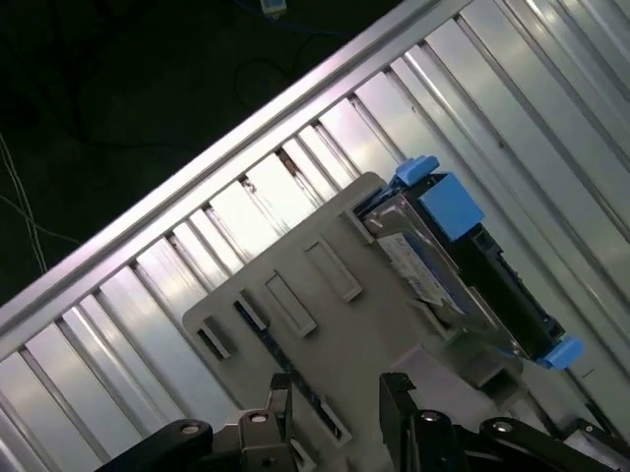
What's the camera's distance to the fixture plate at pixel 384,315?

Approximately 0.327 meters.

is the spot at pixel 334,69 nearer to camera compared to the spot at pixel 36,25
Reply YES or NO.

YES.

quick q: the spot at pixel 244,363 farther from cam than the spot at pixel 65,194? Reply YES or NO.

NO.

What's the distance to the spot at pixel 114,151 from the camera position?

Approximately 1.156 meters.

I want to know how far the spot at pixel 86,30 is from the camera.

Approximately 1.154 meters.

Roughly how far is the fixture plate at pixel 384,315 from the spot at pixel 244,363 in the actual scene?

Approximately 0.123 meters.

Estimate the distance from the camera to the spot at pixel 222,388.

Approximately 0.332 meters.

